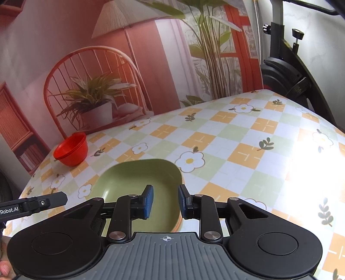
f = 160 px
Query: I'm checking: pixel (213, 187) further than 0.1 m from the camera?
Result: Yep
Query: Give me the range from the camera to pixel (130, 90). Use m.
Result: 0.586 m
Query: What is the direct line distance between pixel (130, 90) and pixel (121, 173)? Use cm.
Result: 44.4 cm
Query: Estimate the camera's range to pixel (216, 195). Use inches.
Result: 9.0 in
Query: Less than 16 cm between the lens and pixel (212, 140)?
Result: Nope
